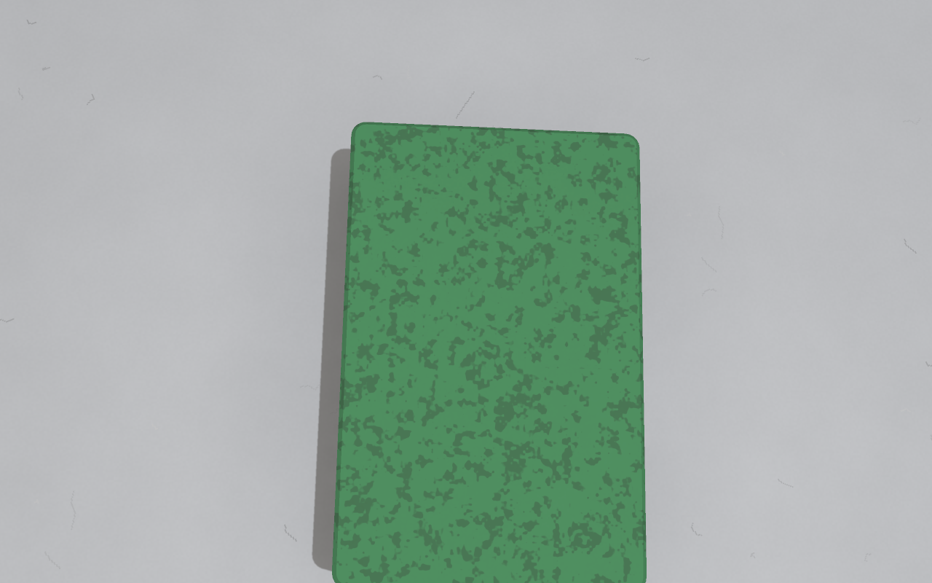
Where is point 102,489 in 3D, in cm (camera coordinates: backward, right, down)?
(-24.2, -9.0, 4.9)

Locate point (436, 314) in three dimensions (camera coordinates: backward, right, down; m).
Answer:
(-0.226, -0.007, 0.005)

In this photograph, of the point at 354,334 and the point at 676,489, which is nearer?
the point at 354,334

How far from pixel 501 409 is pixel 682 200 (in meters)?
0.09

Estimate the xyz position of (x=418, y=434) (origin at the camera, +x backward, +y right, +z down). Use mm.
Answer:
(-220, -11, 32)

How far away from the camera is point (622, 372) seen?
226 millimetres

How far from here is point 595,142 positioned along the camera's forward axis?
0.24m

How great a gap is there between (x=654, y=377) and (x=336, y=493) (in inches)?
3.58

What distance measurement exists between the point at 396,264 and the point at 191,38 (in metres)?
0.09

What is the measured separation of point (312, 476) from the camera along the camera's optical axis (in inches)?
9.70

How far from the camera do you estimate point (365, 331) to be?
22.4 cm

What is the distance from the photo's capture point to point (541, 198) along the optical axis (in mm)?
233

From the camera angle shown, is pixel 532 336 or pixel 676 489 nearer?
pixel 532 336

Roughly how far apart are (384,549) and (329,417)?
0.150ft

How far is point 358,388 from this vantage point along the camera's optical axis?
0.725 ft

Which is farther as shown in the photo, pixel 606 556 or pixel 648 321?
pixel 648 321

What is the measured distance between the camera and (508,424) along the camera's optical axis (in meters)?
0.22

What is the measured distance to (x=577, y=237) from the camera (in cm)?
23.2

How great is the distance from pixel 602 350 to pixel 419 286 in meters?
0.04

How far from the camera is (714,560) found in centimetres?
25.0
